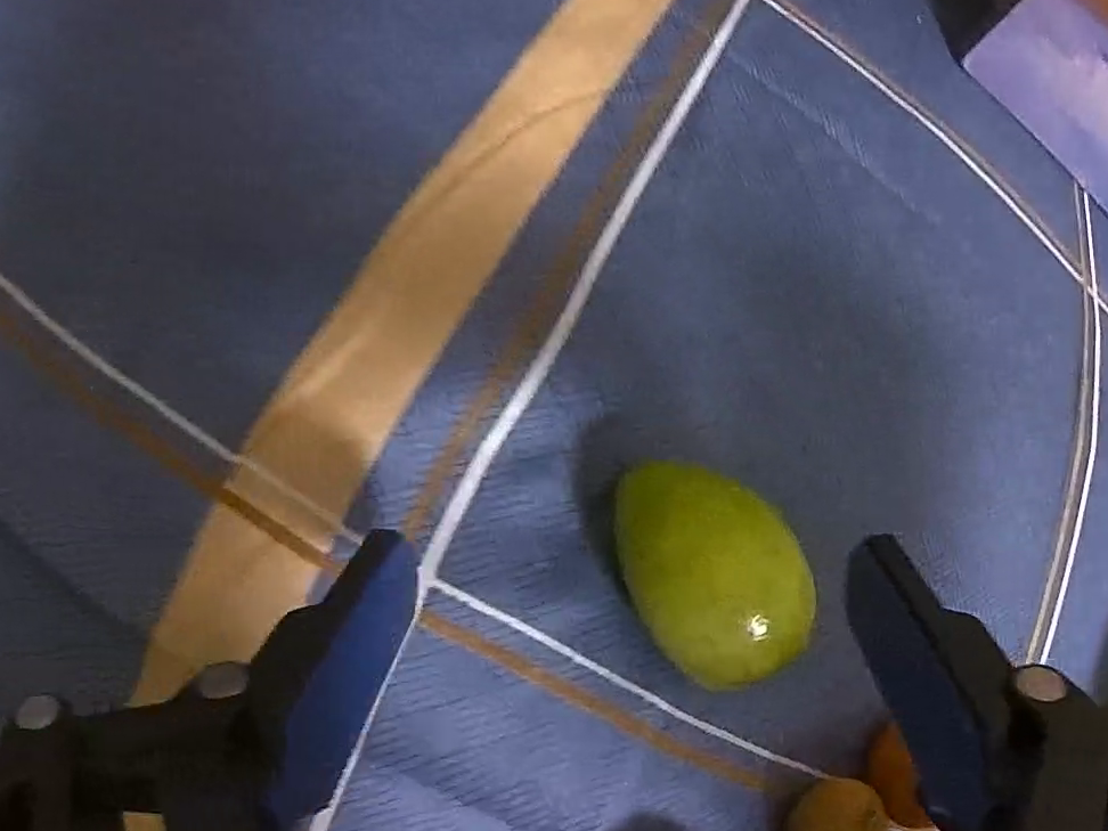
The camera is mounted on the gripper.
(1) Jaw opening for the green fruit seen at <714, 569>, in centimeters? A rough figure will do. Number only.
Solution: 3
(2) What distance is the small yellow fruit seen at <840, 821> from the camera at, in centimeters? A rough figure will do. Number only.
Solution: 13
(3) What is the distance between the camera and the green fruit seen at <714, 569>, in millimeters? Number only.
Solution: 127
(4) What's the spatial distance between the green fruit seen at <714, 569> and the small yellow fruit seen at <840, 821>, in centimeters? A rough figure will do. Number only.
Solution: 8
